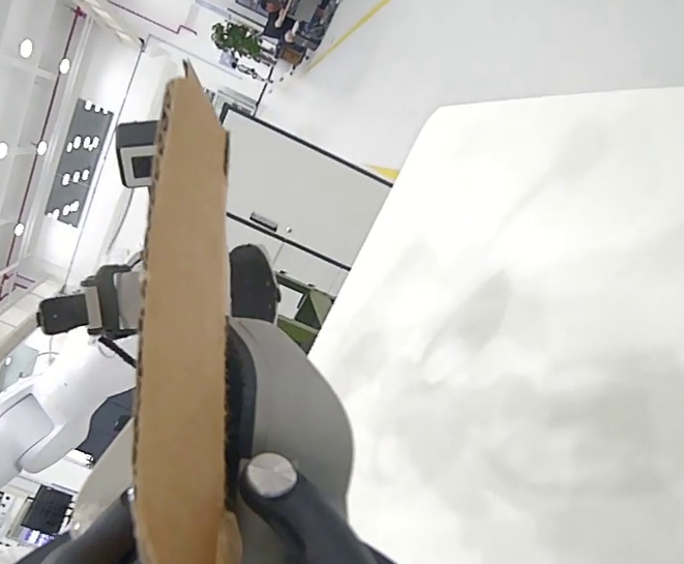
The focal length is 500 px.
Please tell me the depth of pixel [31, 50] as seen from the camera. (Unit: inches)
About 218.0 inches
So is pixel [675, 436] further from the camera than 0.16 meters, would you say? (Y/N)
Y
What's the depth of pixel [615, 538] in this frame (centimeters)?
About 23.6 centimeters
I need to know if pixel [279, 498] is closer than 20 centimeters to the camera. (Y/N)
Y
